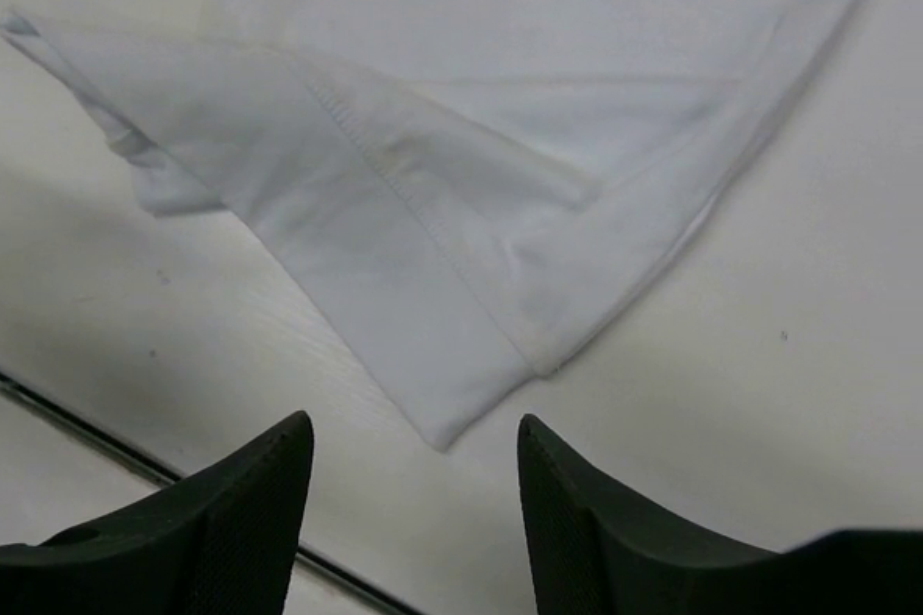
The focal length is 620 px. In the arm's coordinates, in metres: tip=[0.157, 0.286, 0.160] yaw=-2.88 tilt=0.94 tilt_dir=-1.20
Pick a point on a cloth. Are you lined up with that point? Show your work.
Cloth: pixel (473, 163)
Where the gripper would land if lowered straight down: (473, 407)
Error right in the picture ~ 0.000 m
Error up in the picture ~ 0.120 m
Picture right, in the arm's axes = (cos(yaw), sin(yaw)) = (cos(-2.88), sin(-2.88)) = (-0.966, -0.259)
Picture up, in the arm's axes = (-sin(yaw), cos(yaw)) = (0.259, -0.966)
Move = error right * picture right + error up * picture up = 0.000 * (-0.966, -0.259) + 0.120 * (0.259, -0.966) = (0.031, -0.116) m
New position = tip + move = (0.157, 0.286) + (0.031, -0.116) = (0.188, 0.170) m
Length of the move = sqrt(0.031**2 + (-0.116)**2) = 0.120 m
Lined up (within 0.02 m)? 0.120 >= 0.02, so no
